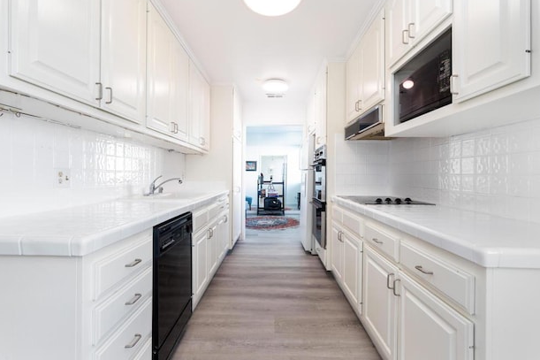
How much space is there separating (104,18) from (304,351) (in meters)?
2.19

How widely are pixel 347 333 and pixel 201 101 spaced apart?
9.03ft

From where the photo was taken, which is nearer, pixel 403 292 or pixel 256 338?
pixel 403 292

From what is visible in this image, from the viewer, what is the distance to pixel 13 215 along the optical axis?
117 centimetres

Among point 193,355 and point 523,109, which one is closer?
point 523,109

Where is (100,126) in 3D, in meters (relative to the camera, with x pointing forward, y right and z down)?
(1.56, -1.02, -0.32)

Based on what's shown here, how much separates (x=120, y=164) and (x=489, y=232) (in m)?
2.24

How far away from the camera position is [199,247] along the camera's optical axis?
206 centimetres

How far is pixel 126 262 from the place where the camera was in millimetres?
1026

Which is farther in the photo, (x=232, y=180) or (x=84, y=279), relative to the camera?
(x=232, y=180)

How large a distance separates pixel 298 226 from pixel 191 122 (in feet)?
12.0

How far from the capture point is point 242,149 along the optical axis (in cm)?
442

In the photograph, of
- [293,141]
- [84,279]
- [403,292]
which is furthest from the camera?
[293,141]

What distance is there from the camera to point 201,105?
3.16m

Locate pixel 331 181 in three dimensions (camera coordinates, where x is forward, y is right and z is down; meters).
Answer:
(2.77, 0.65, 0.02)

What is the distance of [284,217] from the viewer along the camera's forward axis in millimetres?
7040

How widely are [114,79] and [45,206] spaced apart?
0.76m

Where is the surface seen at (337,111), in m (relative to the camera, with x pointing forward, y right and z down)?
(2.84, 0.72, -0.73)

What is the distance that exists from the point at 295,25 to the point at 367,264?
1.99 m

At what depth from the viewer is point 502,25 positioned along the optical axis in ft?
3.14

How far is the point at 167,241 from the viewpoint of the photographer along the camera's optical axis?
140 cm

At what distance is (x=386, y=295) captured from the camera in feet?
4.58

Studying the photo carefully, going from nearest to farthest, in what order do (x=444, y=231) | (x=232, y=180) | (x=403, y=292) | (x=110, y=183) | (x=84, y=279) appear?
(x=84, y=279)
(x=444, y=231)
(x=403, y=292)
(x=110, y=183)
(x=232, y=180)
